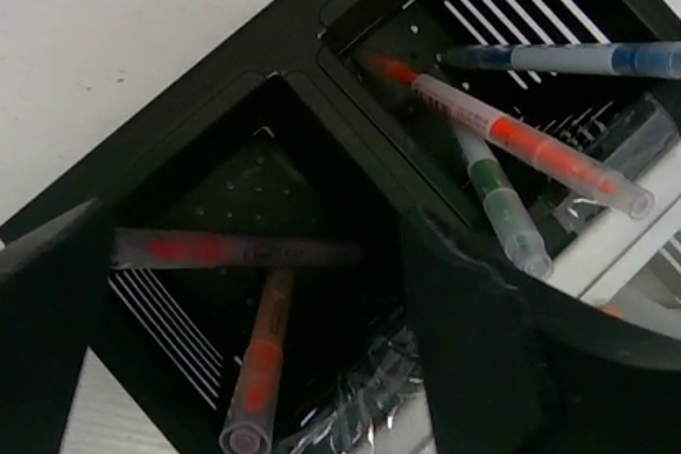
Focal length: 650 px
> The orange marker @ column 245, row 436 closer than 42 millimeters to the fingertips? Reply YES or NO.
NO
> Please estimate how far the black container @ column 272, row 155 lies ahead of the gripper tips along its pointing axis. In mm, please.
95 millimeters
> Gripper aimed at the black container, within 46 millimeters? Reply YES or NO.
NO
> Given the gripper's current pointing direction, how far ahead of the fingertips is the blue pen @ column 667, row 58? In mm, please.
50 millimeters
